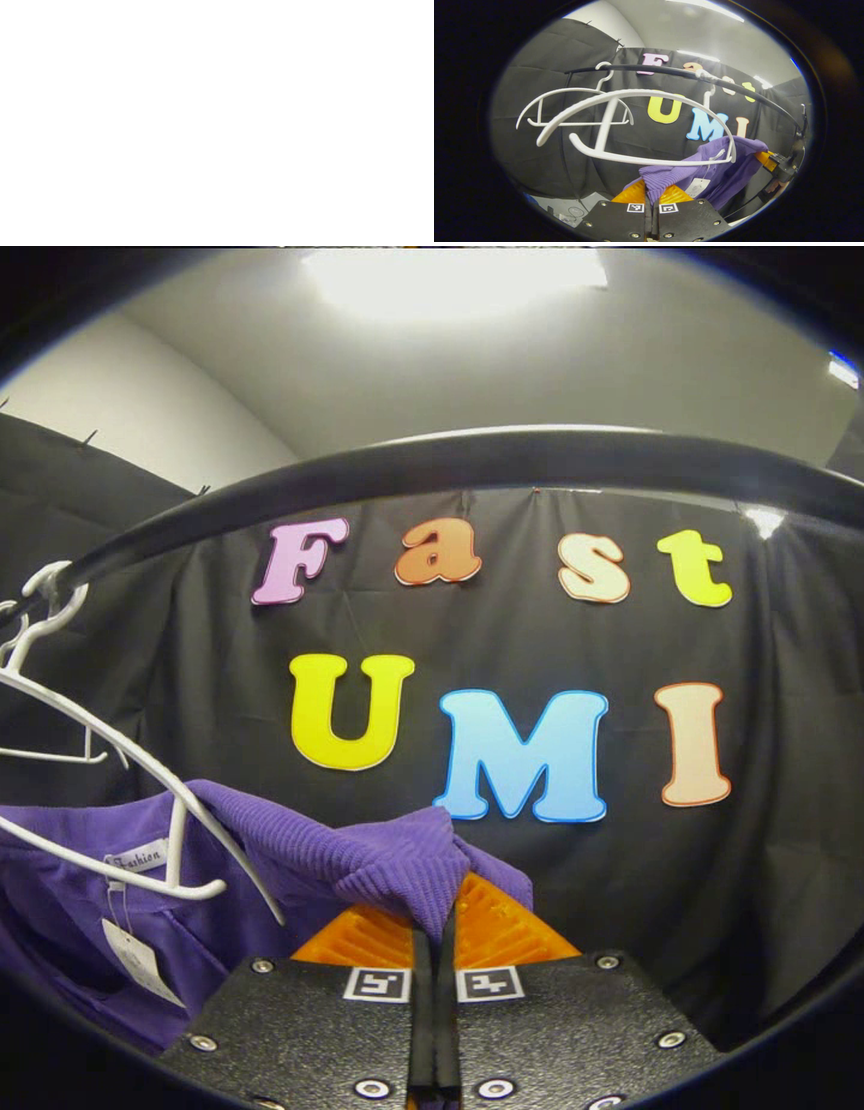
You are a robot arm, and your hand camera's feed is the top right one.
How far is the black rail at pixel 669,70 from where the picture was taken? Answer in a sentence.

From the viewpoint of this photo, the black rail at pixel 669,70 is 19.1 cm away.

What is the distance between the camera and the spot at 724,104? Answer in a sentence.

Looking through the camera, the spot at 724,104 is about 79.9 cm away.

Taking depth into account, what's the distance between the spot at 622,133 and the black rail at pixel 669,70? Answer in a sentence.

The Euclidean distance from the spot at 622,133 to the black rail at pixel 669,70 measures 78.9 cm.

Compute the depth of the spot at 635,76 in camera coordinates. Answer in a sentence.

The spot at 635,76 is at a depth of 97.2 cm.

